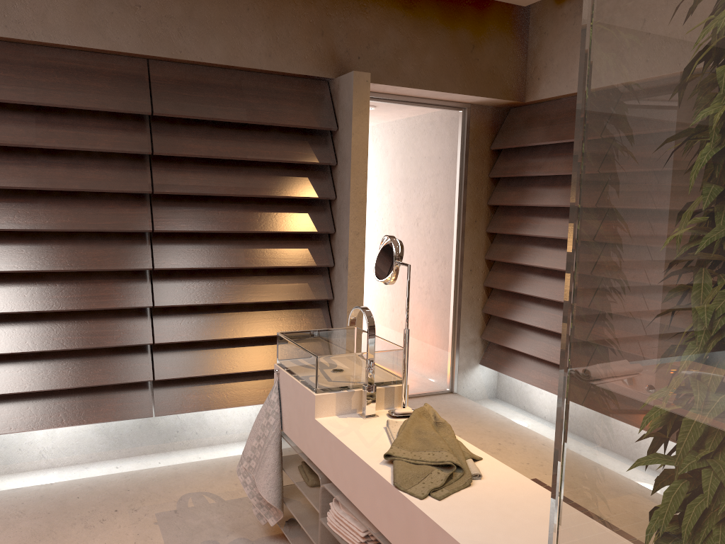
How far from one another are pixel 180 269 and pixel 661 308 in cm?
277

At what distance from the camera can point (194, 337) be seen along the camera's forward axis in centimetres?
326

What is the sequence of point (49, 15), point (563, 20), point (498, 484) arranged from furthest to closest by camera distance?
point (563, 20) → point (49, 15) → point (498, 484)

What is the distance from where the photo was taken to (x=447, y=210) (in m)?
4.26

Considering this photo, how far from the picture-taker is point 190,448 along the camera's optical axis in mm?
3485

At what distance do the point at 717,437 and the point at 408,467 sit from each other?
947 millimetres

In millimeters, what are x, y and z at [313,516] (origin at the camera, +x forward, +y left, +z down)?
(2244, 176, 872)

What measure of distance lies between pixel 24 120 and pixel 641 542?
2967mm

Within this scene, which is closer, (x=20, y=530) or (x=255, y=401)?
(x=20, y=530)

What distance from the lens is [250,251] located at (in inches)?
133

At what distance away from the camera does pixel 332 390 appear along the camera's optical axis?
2072 millimetres

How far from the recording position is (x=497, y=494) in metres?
1.54

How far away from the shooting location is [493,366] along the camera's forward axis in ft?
14.3

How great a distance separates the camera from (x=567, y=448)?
1.03m

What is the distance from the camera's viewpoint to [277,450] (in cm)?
231

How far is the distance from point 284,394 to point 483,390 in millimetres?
2540

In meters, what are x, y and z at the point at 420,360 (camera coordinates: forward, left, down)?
(4.31, -0.40, 0.61)

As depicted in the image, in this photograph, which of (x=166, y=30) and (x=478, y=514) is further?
(x=166, y=30)

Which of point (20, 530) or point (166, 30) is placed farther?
point (166, 30)

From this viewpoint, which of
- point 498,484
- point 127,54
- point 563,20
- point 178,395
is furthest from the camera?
point 563,20

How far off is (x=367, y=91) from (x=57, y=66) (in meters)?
1.51

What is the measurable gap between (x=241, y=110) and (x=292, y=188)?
1.59ft

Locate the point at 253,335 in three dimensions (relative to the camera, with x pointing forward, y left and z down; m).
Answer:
(3.39, 0.59, 0.34)
